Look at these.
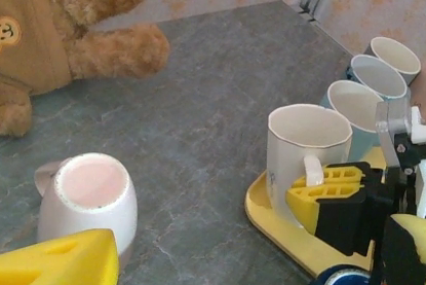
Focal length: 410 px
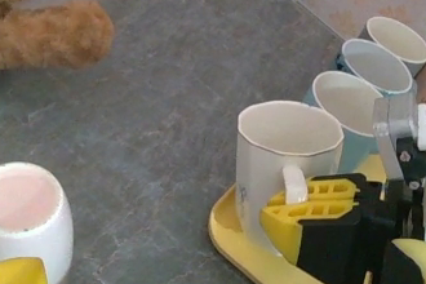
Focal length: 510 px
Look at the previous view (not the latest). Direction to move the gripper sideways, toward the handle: right.
